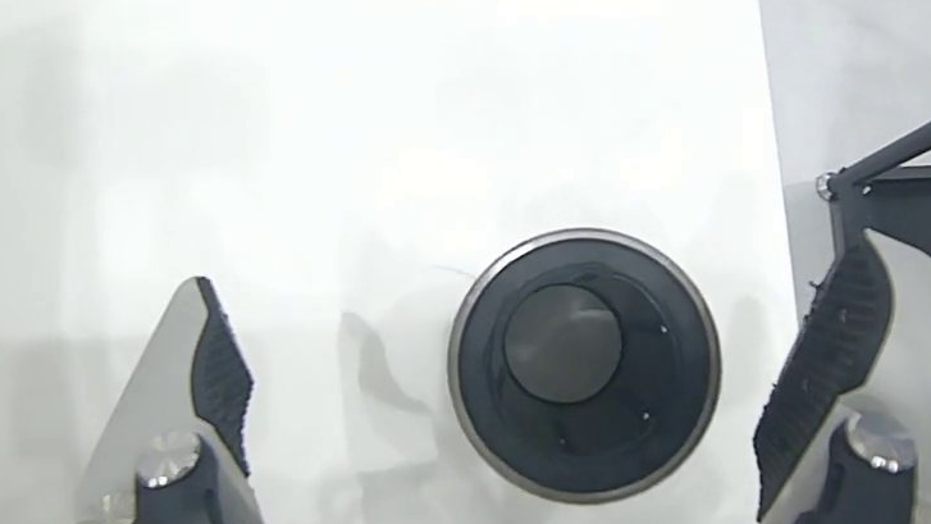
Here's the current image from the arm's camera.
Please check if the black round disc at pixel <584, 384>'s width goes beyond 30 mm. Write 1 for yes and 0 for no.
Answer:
1
